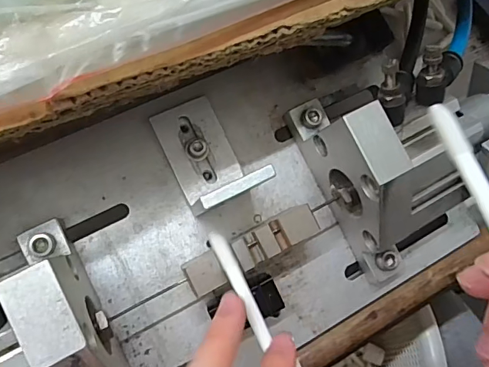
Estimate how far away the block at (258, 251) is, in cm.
22.1
